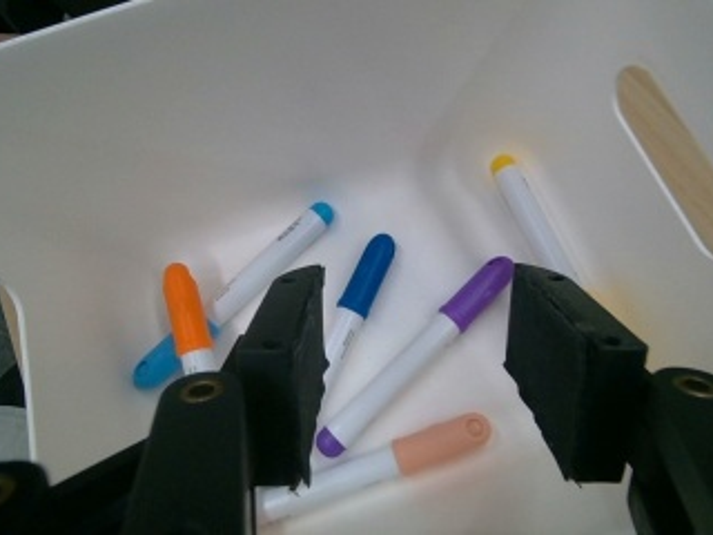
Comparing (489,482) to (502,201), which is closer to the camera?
(489,482)

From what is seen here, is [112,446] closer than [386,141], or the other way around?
[112,446]

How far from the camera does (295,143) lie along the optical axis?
0.786 ft

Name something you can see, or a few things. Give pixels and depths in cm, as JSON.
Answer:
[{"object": "purple-capped marker", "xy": [417, 353], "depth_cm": 24.7}]

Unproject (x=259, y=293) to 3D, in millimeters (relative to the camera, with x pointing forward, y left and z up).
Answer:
(268, 53, -14)

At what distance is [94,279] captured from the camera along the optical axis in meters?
0.24

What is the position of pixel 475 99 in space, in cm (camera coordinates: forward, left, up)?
(24.5, -6.1, 8.6)

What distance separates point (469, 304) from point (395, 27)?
0.446 feet

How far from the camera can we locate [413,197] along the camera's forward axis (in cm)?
28.4

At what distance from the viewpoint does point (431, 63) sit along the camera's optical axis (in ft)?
0.72

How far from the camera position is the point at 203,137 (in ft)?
0.71

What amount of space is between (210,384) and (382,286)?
0.659ft

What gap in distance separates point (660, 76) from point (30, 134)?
0.23 metres

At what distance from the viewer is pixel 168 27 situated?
0.547 ft

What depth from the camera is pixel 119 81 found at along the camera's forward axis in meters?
0.18

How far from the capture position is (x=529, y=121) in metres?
0.24

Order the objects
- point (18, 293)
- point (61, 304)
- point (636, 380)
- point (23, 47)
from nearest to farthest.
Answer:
point (636, 380) → point (23, 47) → point (18, 293) → point (61, 304)

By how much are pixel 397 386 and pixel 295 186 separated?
0.12 metres
